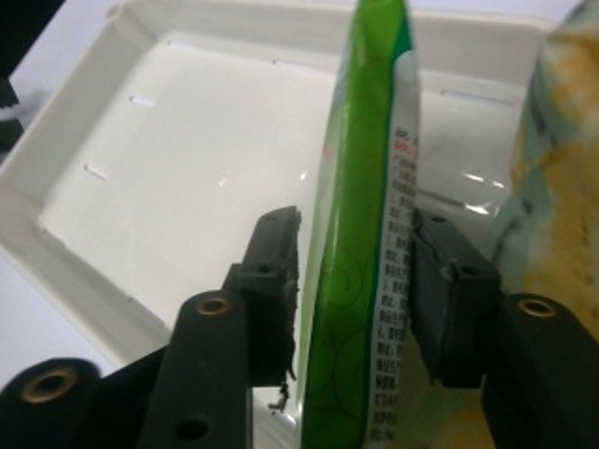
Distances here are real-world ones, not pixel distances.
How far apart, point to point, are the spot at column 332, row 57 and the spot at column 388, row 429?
Just about 21.1 cm.
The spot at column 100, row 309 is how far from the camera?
About 23.4 cm.
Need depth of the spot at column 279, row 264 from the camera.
Around 8.3 cm.
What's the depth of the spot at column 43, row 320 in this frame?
27.1 cm from the camera.
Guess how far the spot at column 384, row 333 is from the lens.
8.5 cm from the camera.
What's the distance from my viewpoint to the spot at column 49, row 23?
Approximately 48.3 cm.
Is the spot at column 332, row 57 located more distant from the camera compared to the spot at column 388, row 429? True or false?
true
